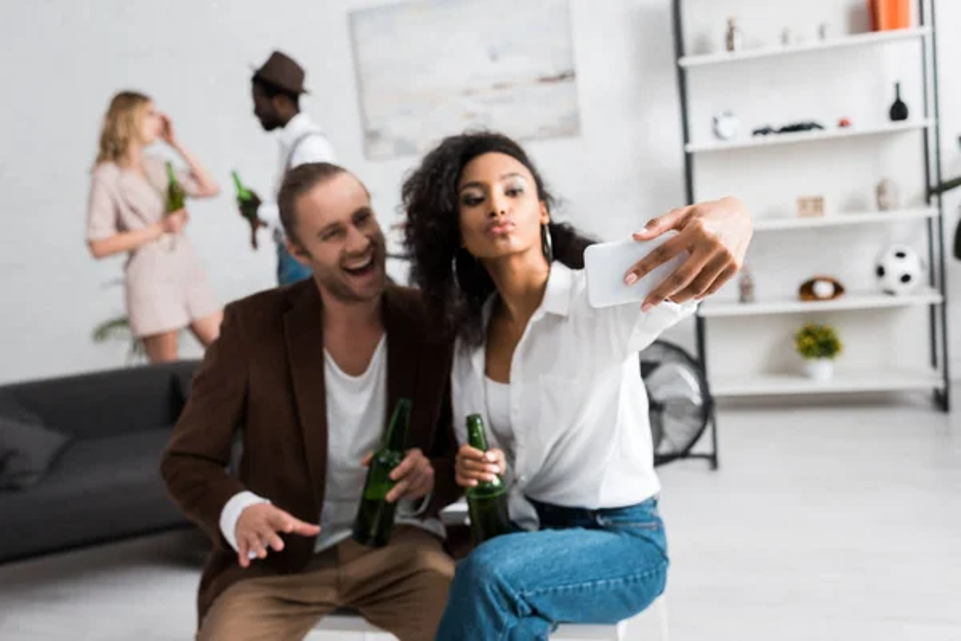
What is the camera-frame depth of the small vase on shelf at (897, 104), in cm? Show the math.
Edge pixels: (898, 81), (898, 121)
True size across the line of sight ≈ 17.8 cm
Size in the image = 121 - 81 = 40 px
Focal length ≈ 870 px
Depth = focal length * true size / size in the image = 870 * 17.8 / 40 = 387.1 cm
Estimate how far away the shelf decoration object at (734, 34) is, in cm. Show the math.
Edge pixels: (733, 16), (733, 52)
True size across the line of sight ≈ 15.8 cm
Size in the image = 52 - 16 = 36 px
Depth = focal length * true size / size in the image = 870 * 15.8 / 36 = 381.8 cm
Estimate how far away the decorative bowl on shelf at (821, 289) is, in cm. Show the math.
Edge pixels: (797, 289), (845, 288)
True size across the line of sight ≈ 21.4 cm
Size in the image = sqrt((845 - 797)^2 + (289 - 288)^2) = 48 px
Depth = focal length * true size / size in the image = 870 * 21.4 / 48 = 387.9 cm
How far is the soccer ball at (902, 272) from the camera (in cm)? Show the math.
Edge pixels: (899, 244), (899, 295)
True size across the line of sight ≈ 22.3 cm
Size in the image = 295 - 244 = 51 px
Depth = focal length * true size / size in the image = 870 * 22.3 / 51 = 380.4 cm
